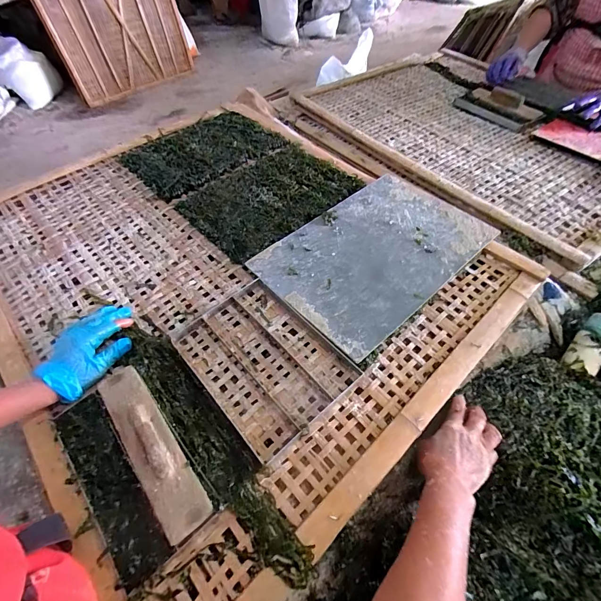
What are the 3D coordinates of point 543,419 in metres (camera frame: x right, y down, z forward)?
(0.360, 0.176, 0.485)

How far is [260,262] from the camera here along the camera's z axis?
0.601 metres

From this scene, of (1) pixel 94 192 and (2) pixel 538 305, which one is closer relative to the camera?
(2) pixel 538 305

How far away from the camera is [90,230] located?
698mm

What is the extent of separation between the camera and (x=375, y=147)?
931 mm

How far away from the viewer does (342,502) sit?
1.267ft

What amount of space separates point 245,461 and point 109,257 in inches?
19.30

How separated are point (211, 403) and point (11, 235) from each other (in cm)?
61.9

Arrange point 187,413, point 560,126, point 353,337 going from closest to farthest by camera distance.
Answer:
1. point 187,413
2. point 353,337
3. point 560,126

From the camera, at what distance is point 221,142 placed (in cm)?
85.0

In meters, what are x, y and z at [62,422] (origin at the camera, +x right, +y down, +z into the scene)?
(-0.324, 0.167, 0.446)

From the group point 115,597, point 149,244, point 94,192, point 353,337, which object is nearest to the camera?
point 115,597

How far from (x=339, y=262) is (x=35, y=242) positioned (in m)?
0.633

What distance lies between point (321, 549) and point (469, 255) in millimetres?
514

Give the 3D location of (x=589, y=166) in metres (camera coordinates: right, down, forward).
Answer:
(0.737, -0.341, 0.833)

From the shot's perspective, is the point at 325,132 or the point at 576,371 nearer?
the point at 576,371

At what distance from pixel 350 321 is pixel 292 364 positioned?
0.114 meters

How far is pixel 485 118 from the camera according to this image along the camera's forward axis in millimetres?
993

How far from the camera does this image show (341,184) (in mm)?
750

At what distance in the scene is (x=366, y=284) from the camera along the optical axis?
1.850ft

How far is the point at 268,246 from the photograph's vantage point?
627mm

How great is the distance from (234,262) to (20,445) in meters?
1.297

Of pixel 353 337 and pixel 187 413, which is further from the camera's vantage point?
pixel 353 337
